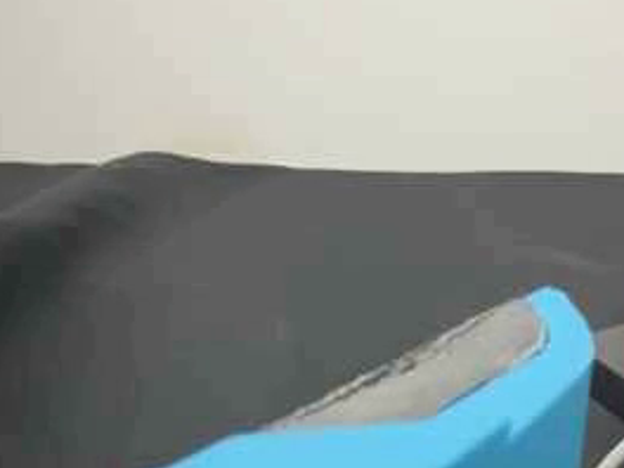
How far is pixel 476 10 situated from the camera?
3.812ft

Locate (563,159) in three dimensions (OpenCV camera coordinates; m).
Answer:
(0.304, -0.090, 1.216)

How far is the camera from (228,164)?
4.273 feet

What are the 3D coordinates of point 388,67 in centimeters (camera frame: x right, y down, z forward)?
(9.1, -19.8, 121.0)

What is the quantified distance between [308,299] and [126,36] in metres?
0.504

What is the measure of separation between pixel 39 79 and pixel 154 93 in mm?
144

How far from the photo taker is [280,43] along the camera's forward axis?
4.025ft

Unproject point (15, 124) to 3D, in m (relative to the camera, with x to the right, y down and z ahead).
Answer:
(-0.366, -0.139, 1.344)

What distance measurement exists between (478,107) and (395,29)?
13.5cm

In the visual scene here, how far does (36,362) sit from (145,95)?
542mm

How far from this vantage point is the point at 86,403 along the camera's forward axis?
759mm

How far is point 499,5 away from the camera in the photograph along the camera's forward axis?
1.156m

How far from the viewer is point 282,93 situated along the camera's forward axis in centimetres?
125.1

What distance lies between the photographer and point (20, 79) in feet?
4.324

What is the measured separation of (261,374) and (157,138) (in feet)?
1.925

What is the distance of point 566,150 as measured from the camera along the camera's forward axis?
1211 millimetres

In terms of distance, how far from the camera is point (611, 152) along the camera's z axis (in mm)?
1202
